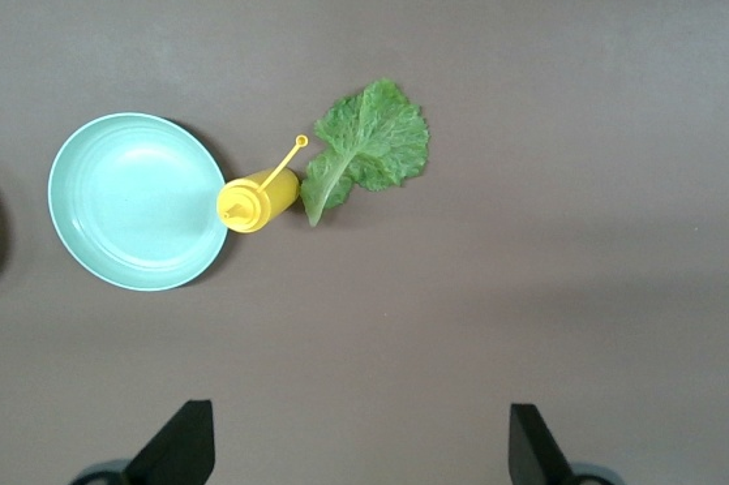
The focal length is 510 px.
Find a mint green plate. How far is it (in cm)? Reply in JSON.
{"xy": [133, 183], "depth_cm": 56.7}
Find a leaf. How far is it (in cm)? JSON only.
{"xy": [374, 132], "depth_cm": 54.7}
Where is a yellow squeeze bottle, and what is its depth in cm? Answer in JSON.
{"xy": [256, 197], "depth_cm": 43.0}
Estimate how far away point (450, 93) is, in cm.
55.6
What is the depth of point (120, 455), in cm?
64.7
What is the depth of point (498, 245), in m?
0.594
